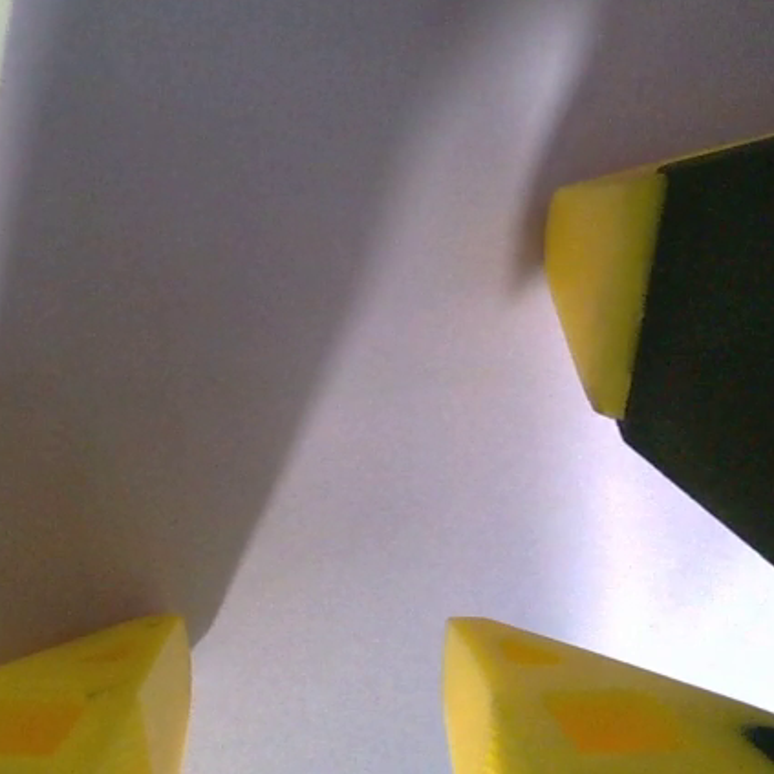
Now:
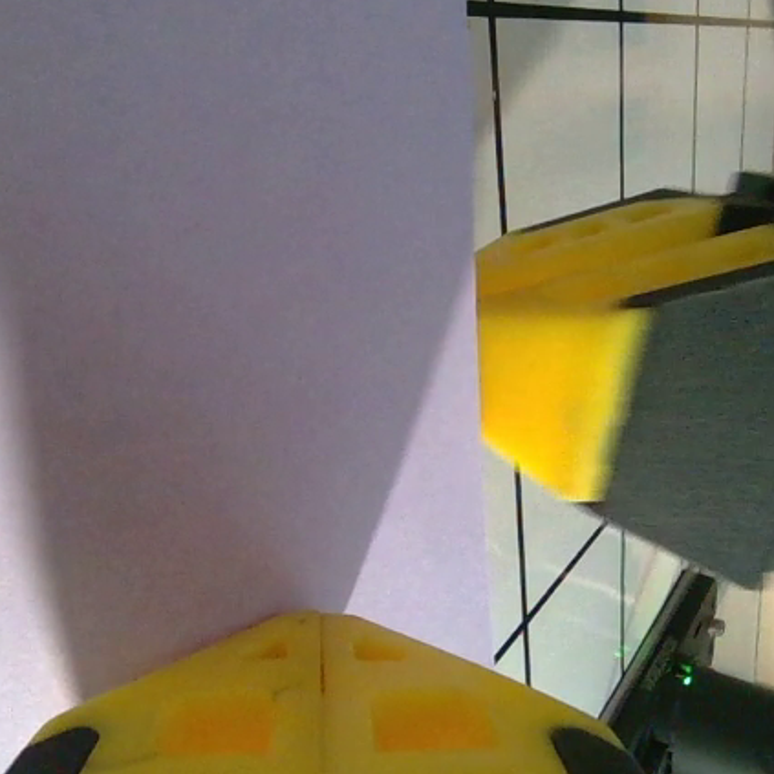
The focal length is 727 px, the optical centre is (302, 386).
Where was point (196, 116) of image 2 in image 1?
out of view
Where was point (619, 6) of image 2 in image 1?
out of view
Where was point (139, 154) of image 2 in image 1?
out of view
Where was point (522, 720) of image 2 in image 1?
on the gripper
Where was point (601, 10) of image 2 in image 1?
out of view
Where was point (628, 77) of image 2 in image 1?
out of view
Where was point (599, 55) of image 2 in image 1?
out of view
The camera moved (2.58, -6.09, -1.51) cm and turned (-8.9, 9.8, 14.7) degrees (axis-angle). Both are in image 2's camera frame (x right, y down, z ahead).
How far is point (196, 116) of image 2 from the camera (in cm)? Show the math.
In image 1: out of view, so can't triangulate
Depth by eye ≈ 8.2 cm
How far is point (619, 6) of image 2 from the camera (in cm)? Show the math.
In image 1: out of view, so can't triangulate
Depth by eye ≈ 26.0 cm
